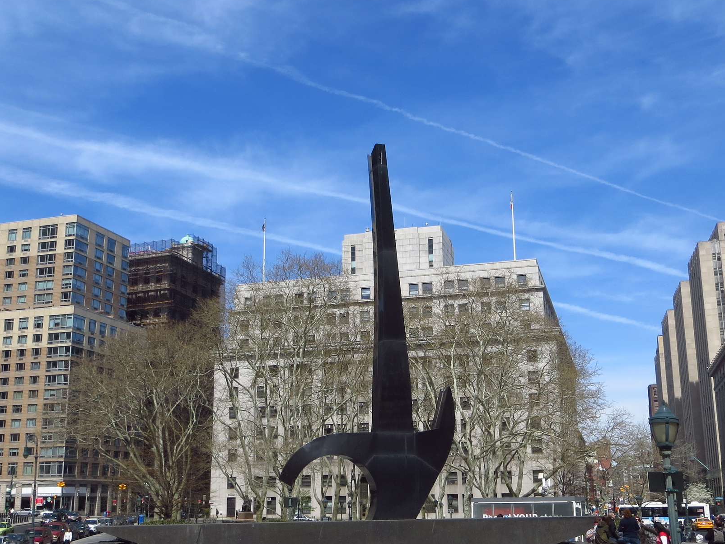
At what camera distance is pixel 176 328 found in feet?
184

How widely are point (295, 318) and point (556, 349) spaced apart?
58.6 ft

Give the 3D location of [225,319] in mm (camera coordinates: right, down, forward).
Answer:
(-9298, 3263, 52661)

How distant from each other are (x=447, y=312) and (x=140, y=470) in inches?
917

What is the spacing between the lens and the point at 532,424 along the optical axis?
5281cm

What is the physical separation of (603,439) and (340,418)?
722 inches

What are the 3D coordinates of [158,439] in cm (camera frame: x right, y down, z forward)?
(-1349, 1117, 5108)

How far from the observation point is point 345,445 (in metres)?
22.1

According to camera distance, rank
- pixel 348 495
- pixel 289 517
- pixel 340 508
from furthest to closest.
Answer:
pixel 340 508 → pixel 348 495 → pixel 289 517

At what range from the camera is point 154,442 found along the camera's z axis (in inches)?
2070

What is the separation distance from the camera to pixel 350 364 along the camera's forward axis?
53.6 metres

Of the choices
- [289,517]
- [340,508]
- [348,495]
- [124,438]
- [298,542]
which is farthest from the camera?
[340,508]

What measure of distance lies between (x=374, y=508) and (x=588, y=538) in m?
13.8

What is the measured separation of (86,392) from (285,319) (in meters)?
14.9

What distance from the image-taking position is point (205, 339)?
52.3 metres

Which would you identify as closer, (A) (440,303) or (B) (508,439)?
(B) (508,439)

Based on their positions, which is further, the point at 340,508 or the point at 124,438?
the point at 340,508

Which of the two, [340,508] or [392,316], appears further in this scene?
[340,508]

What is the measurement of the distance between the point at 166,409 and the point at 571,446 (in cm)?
2701

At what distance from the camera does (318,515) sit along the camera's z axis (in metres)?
60.0

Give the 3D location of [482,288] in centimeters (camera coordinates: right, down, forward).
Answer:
(835, 121, 5382)

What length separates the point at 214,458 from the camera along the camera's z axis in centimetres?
5559

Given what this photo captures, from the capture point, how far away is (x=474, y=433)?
65338 millimetres
